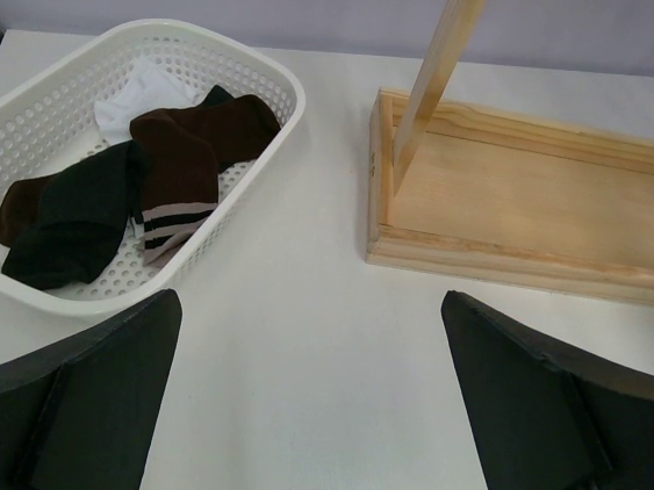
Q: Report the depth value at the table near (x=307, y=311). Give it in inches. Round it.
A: 17 inches or so.
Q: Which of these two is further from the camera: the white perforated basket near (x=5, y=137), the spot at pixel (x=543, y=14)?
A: My answer is the spot at pixel (x=543, y=14).
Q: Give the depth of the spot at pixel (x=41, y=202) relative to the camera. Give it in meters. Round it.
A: 0.41 meters.
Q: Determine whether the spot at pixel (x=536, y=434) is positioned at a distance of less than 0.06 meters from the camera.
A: No.
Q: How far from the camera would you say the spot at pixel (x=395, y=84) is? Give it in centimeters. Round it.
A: Roughly 67 centimeters.
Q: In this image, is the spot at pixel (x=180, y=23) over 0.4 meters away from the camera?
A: Yes.
